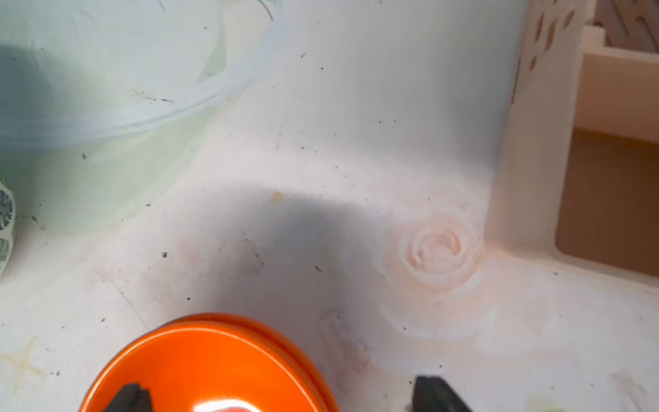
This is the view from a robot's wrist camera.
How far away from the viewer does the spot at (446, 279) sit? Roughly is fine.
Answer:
24 cm
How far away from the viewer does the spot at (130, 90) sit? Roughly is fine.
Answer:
27 cm
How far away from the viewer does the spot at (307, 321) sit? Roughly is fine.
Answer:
25 cm
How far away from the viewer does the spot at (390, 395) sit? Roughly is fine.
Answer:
24 cm
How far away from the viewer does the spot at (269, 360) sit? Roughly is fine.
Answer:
19 cm
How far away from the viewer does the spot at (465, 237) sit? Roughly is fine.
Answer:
24 cm
